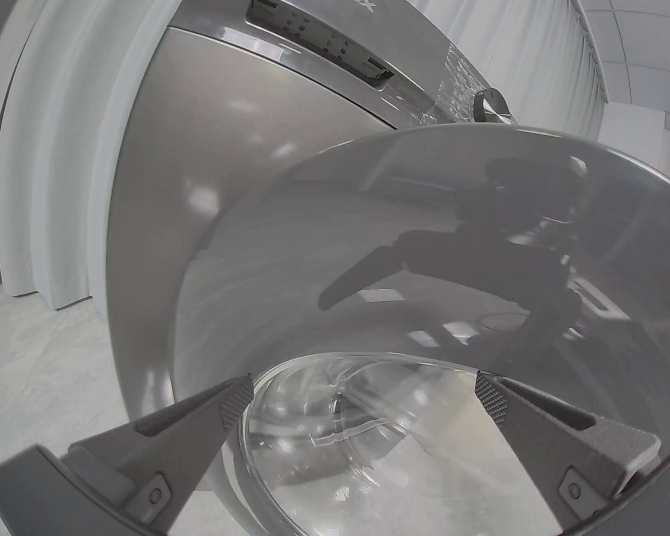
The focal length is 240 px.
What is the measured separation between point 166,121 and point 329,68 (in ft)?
0.40

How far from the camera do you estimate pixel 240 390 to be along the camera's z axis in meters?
0.09

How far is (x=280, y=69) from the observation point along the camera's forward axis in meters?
0.14

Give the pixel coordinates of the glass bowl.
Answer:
(361, 457)

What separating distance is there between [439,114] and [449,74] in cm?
4.7

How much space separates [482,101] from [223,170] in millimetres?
254

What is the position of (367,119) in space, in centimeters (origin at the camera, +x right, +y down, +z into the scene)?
(2.5, -12.0, 17.1)

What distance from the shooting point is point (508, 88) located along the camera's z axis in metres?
0.77

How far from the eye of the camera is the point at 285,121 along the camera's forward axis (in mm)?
154

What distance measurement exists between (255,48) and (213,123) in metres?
0.06

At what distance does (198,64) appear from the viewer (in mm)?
116

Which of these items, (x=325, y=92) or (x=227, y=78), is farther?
(x=325, y=92)

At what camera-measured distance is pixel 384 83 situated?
15.8 cm

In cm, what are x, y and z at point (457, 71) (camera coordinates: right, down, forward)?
(11.6, -19.5, 17.1)

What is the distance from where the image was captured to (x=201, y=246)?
0.17 metres

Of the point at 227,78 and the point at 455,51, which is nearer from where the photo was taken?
the point at 227,78

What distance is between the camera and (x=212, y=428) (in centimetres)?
6.9

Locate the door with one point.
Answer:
(581,209)

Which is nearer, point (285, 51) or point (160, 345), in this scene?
point (285, 51)
